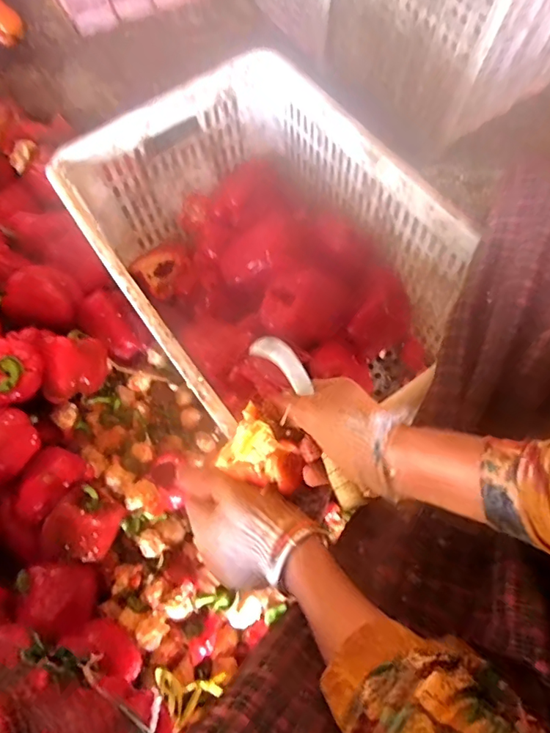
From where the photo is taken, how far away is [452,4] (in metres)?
0.714

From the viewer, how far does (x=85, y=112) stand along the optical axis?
98.4 cm

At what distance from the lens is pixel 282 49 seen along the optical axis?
42.46 inches

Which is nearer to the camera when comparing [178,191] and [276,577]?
[276,577]

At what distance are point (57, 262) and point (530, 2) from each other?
0.819 metres

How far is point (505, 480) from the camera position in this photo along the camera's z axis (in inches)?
12.54

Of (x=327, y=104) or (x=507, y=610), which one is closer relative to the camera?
(x=507, y=610)

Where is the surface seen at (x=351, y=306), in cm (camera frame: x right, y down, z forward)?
(10.6, -8.2, 67.1)

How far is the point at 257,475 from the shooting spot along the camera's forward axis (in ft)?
1.347

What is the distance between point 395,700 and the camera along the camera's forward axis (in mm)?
275

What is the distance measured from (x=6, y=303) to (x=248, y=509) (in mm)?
594

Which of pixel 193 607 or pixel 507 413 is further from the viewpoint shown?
pixel 193 607

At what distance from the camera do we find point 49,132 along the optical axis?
3.064 feet

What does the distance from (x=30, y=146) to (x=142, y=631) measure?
82.8 centimetres

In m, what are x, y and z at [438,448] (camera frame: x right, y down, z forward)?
(0.116, 0.058, 0.344)

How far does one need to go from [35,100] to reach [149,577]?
96.2 cm

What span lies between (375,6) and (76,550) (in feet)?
3.228

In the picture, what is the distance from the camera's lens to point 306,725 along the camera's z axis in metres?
0.292

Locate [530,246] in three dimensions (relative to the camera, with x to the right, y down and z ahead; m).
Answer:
(0.233, -0.109, 0.443)

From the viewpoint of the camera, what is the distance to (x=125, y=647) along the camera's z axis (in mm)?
609

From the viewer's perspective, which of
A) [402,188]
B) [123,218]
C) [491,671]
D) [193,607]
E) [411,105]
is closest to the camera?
[491,671]

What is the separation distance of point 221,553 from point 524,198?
927 millimetres

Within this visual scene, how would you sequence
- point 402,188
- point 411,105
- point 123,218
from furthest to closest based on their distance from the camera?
point 411,105
point 123,218
point 402,188
